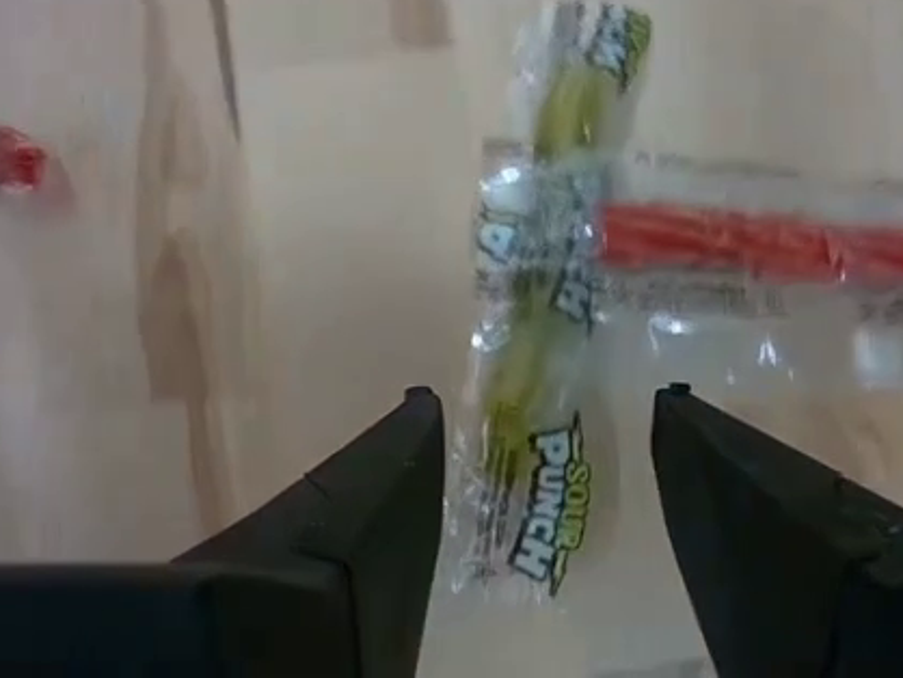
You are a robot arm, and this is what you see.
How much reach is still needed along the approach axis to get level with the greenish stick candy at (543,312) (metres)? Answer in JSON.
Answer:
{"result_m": 0.033}
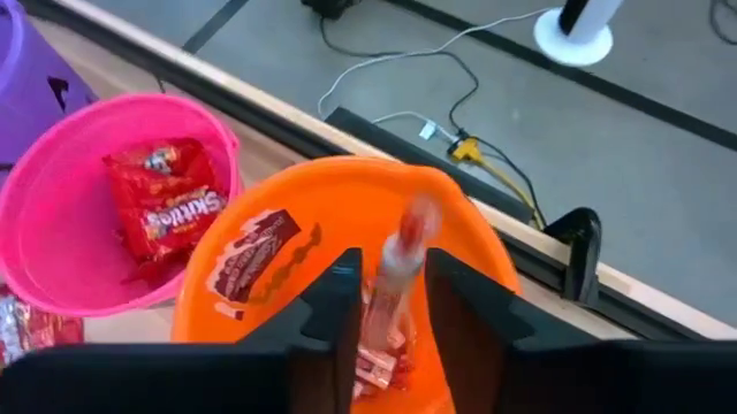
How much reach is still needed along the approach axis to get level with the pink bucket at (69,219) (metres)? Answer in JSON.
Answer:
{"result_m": 0.146}
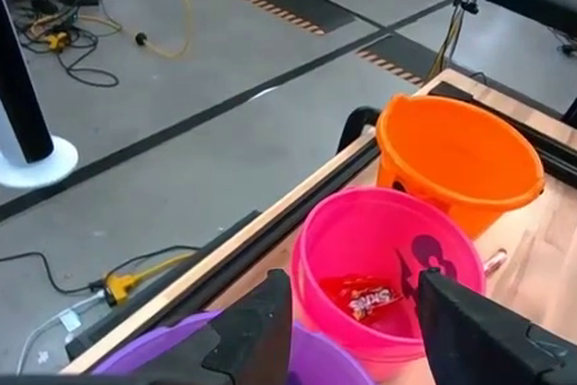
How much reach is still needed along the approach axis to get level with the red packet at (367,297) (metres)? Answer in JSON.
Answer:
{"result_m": 0.250}
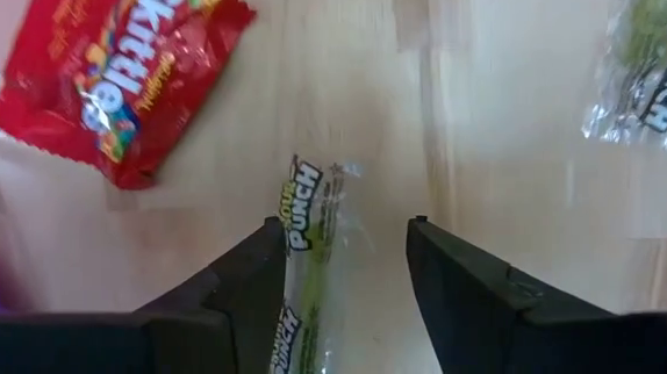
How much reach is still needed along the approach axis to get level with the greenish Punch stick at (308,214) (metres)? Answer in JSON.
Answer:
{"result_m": 0.012}
